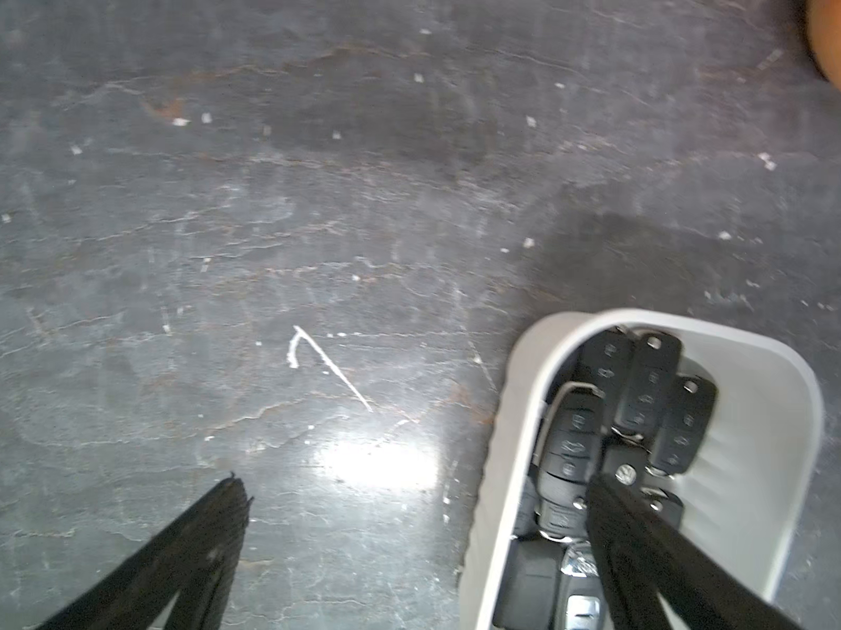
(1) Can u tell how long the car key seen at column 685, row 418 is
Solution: roughly 6.4 centimetres
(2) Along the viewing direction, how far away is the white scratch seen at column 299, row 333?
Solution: roughly 21.9 centimetres
